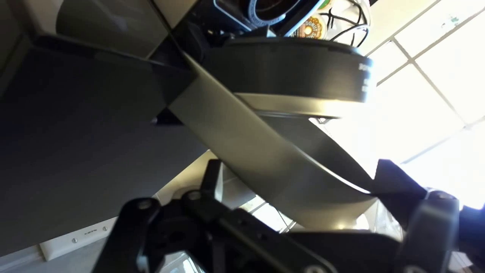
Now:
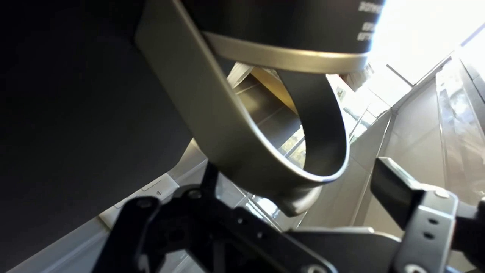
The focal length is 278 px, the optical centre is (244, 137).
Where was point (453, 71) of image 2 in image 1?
hidden
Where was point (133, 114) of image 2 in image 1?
[126, 165]
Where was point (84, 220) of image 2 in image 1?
[33, 242]
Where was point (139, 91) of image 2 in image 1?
[140, 151]
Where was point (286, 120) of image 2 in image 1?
[244, 186]
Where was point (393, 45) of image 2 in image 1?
[353, 143]
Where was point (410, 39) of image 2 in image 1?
[368, 143]
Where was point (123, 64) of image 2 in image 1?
[140, 133]
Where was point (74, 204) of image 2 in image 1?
[36, 226]
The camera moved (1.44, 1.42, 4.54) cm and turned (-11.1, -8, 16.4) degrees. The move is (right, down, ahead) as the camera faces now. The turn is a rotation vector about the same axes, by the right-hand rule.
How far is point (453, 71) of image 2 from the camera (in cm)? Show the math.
Match in image 1: hidden, so can't triangulate
Depth by eye: about 89.6 cm
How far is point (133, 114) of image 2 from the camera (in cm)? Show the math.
Match in image 1: (126, 165)
Lens distortion: small
With the camera's turn undone = (126, 165) rotated by (11.1, 8, -16.4) degrees = (174, 137)
Shift in x = 174 - 133 = 41 px
Pixels from centre = 174 - 244 = -70 px
Depth = (focal length * move right - pixels from centre * move ahead) / shift = (278 * 1.44 - (-70) * 4.54) / 41 = (400.32 - (-317.8)) / 41 = 718.12 / 41 = 17.5 cm
